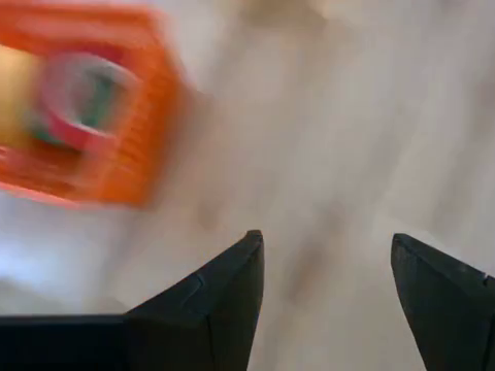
**Move the end effector until it points at the orange basket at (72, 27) — how far in each direction, sideways and vertical?**
Left by 14.9 cm, up by 7.9 cm.

**From the tips of the fingers, how far is it to the yellow tape roll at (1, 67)?**
22.5 cm.

**Estimate how far from the lens the orange basket is.**
20.2 cm.

